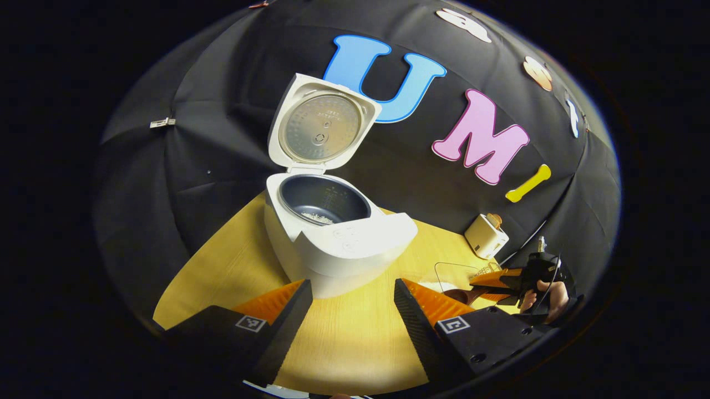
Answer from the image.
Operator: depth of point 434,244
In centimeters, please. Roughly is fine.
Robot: 64 cm.
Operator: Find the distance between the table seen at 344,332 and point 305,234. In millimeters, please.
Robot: Looks like 227 mm.
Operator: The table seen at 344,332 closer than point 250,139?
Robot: yes
